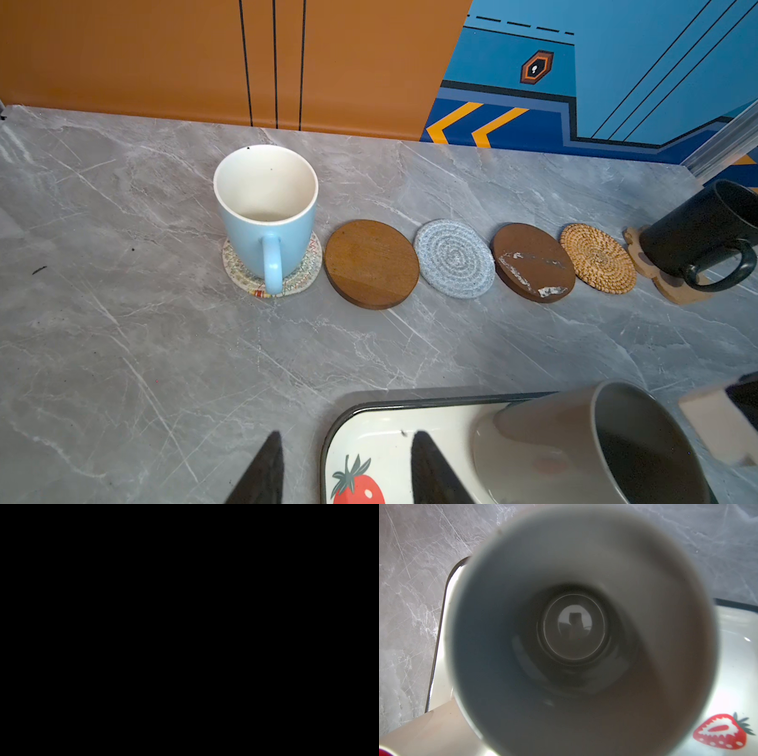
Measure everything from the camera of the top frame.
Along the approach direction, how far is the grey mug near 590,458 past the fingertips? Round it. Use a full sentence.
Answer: Moving straight along its axis, the tool tip reaches the level of the grey mug near 590,458 after 5 centimeters.
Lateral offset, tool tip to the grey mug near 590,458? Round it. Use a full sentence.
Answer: The left/right gap between the gripper fingers and the grey mug near 590,458 measures 14 centimeters right.
